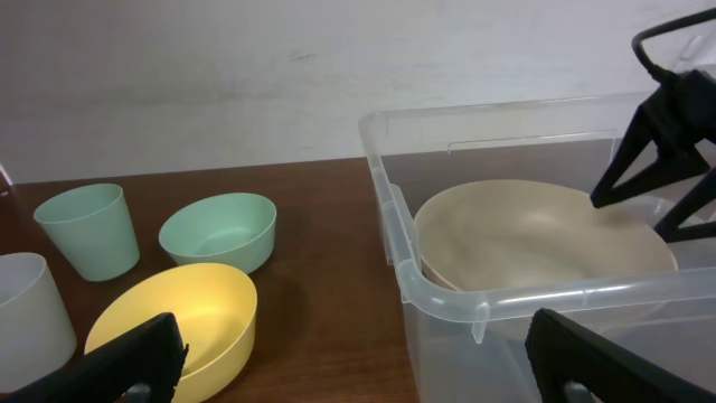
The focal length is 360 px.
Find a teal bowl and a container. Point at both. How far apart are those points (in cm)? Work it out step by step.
Teal bowl: pixel (219, 231), depth ≈ 42.4 cm
Container: pixel (439, 149), depth ≈ 39.7 cm
Offset in the image plane ≈ 26.6 cm
Depth offset = 42.4 - 39.7 = 2.7 cm
Distance = sqrt(offset in the image plane^2 + depth offset^2) = sqrt(26.6^2 + 2.7^2) = 26.7 cm
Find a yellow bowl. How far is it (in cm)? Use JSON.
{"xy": [205, 291], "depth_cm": 31.7}
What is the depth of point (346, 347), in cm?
29.0
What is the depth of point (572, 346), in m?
0.08
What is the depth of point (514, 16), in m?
0.54
